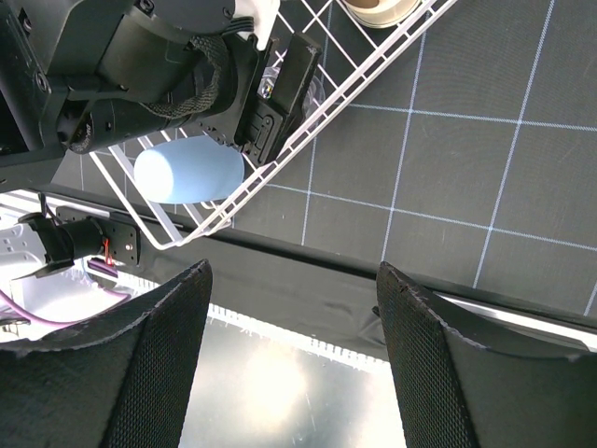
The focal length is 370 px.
The surface at 118,204 is more remote from the camera than the surface at 178,289 by 496mm.
The scene depth at the surface at 20,231 is 487mm.
From the viewpoint of this photo, the surface at 110,367 is 69mm away.
Taking depth into account, the surface at 110,367 and the surface at 20,231 are 539mm apart.
The picture puts the surface at 550,184 at a depth of 350mm.
The surface at 56,55 sits 138mm from the camera.
The distance from the camera to the surface at 184,377 is 113mm.
The Euclidean distance from the surface at 56,55 to the surface at 184,377 measures 128mm.
